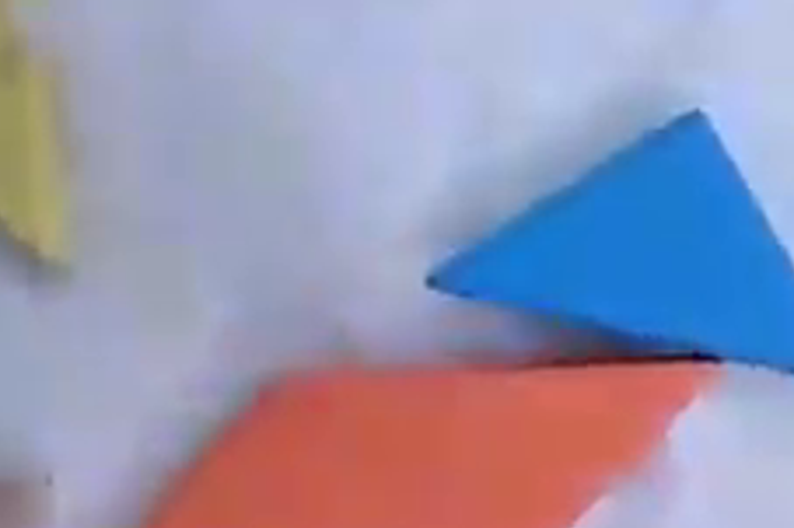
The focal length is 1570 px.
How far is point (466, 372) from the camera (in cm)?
17.2
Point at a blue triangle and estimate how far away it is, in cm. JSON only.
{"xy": [659, 250], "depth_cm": 16.6}
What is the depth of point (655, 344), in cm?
17.1
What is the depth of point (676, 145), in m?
0.164
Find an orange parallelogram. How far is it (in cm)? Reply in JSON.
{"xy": [365, 484], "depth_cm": 17.5}
